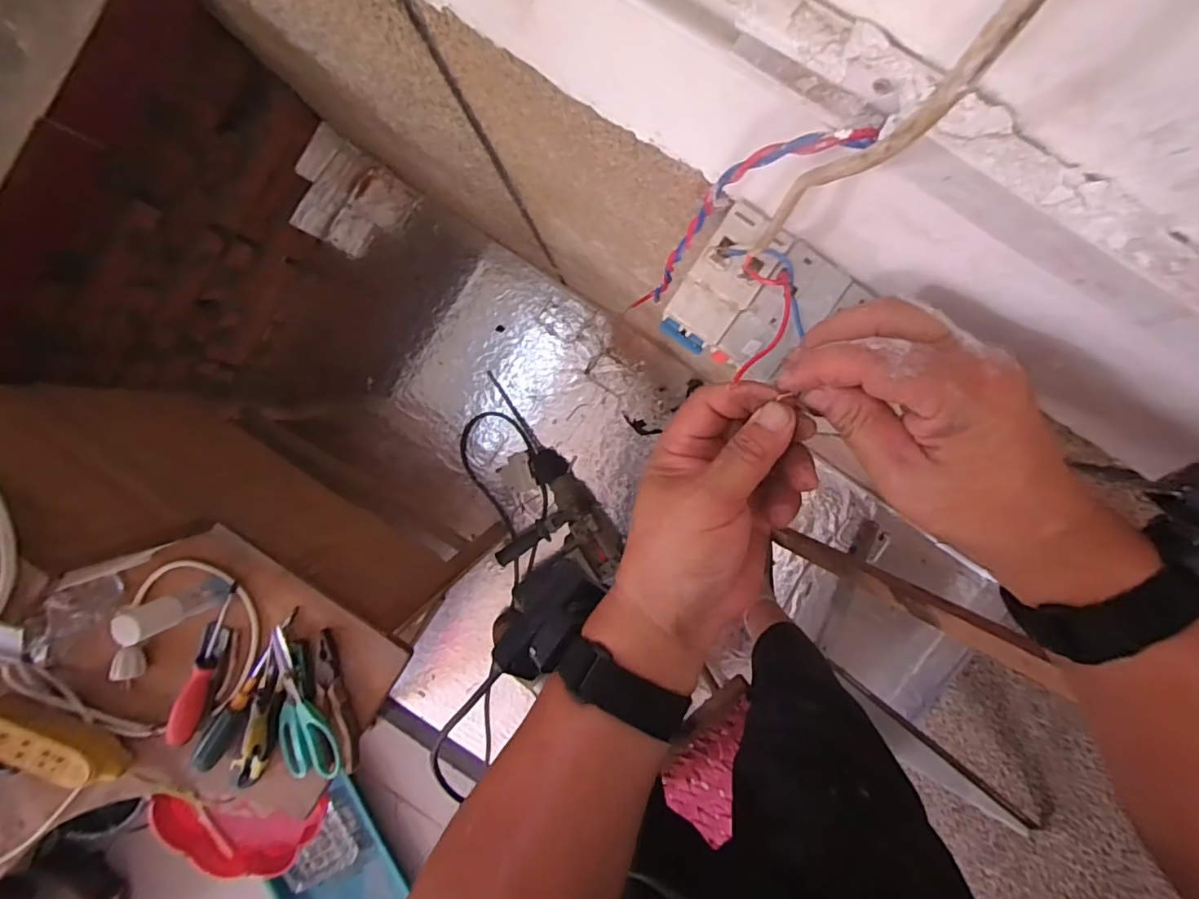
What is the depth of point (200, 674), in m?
0.66
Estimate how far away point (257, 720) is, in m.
0.66
